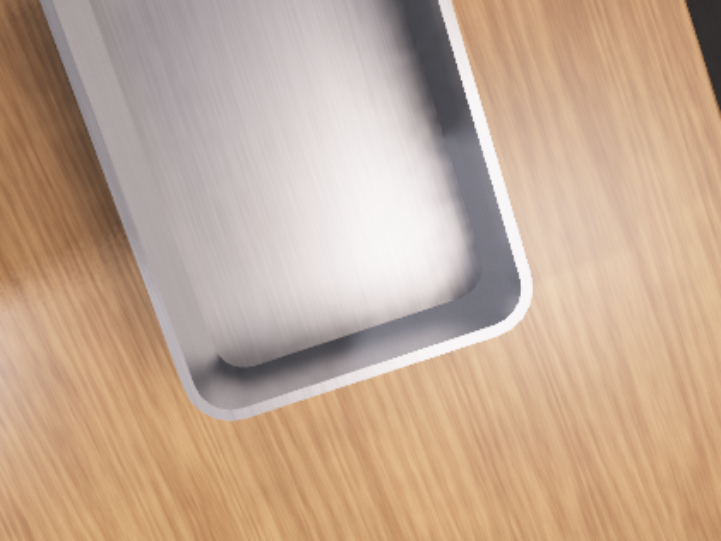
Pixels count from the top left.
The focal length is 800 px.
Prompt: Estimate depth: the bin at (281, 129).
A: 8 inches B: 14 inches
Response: B

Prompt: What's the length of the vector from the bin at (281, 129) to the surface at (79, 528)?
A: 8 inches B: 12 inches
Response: A

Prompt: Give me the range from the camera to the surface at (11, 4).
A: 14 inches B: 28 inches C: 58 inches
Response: A

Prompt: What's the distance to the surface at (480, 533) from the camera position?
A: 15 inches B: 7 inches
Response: A

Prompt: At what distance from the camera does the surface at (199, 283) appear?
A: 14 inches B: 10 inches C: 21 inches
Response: A

